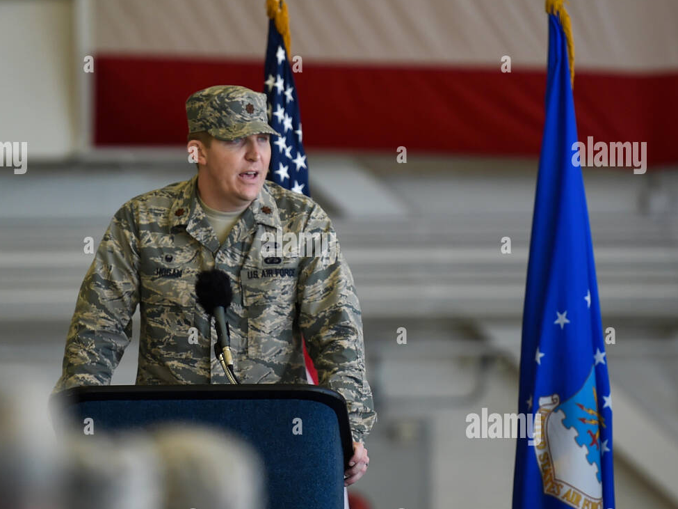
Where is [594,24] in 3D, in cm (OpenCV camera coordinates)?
(122, -110, 997)

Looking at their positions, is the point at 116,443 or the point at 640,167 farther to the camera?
the point at 640,167

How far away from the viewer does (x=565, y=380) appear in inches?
213

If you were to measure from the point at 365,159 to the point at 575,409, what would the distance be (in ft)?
17.2

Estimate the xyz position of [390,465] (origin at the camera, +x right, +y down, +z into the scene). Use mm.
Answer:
(256, 1050, 10363)

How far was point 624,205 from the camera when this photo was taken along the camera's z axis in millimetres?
10495

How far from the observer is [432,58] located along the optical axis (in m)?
9.87

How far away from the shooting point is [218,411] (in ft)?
8.06

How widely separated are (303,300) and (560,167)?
1.71m

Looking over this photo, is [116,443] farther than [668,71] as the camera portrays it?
No

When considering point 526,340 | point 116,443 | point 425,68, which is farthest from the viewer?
point 425,68

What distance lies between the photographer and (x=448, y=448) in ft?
34.0

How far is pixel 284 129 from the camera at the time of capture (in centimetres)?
633

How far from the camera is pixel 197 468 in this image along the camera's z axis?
1304 mm

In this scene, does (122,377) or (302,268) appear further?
(122,377)

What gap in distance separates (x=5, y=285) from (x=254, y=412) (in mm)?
7948

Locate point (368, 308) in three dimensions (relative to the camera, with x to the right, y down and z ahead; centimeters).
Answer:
(15, 27, 1026)

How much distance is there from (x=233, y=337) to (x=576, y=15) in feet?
19.9

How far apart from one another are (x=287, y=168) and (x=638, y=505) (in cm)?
454

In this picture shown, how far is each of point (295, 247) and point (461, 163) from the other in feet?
21.1

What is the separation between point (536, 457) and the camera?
535 centimetres

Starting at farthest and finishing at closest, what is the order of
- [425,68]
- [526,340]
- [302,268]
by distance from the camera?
[425,68]
[526,340]
[302,268]

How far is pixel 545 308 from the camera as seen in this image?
218 inches
